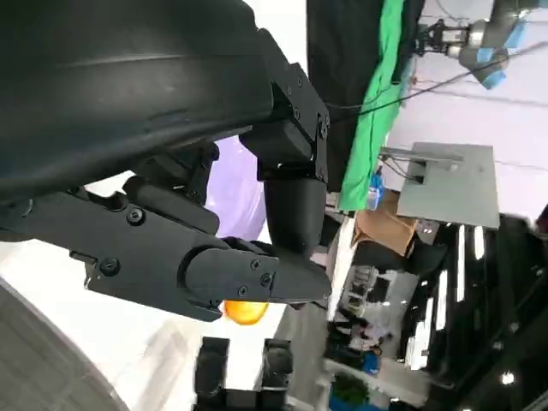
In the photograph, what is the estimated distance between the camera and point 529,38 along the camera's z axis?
65.87 inches

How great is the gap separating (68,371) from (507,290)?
4.598 metres

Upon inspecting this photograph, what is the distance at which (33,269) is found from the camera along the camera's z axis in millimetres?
191

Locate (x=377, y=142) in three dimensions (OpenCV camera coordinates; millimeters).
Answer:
(305, -199, 1043)

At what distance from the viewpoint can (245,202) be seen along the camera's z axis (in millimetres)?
448

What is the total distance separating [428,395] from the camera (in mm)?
4855

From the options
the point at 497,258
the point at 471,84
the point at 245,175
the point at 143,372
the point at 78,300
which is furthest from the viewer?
the point at 497,258

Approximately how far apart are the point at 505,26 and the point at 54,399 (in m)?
1.772

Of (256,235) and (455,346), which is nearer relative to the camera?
(256,235)

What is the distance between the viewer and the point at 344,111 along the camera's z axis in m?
0.840

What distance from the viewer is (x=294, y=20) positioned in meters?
0.491

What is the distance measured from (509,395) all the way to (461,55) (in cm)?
407.2

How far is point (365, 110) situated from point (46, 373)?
1.170 metres

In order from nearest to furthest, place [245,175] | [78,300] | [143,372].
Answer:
[78,300]
[143,372]
[245,175]

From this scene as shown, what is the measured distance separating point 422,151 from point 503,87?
803mm

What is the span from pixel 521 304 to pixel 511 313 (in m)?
0.182

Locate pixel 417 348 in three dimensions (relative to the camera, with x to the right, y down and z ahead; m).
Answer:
(2.165, 2.211, 5.215)

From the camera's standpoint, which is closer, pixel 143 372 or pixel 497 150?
pixel 143 372

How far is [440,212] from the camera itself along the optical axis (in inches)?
51.06

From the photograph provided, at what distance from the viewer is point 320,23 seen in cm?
71.2

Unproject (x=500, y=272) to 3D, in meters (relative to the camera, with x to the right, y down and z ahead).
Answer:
(2.850, 0.850, 4.285)

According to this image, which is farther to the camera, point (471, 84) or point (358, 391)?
point (358, 391)

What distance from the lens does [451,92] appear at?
2001 millimetres
